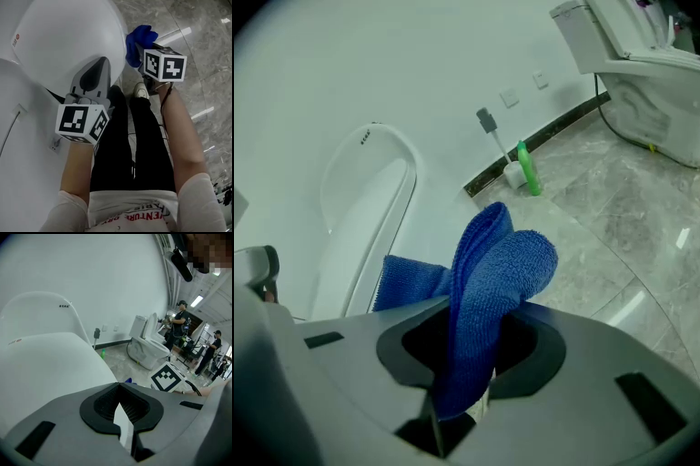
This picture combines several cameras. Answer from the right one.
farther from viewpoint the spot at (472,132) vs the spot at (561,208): spot at (472,132)
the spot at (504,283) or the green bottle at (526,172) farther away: green bottle at (526,172)
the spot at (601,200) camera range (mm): 355
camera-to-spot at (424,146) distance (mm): 614
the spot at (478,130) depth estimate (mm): 620
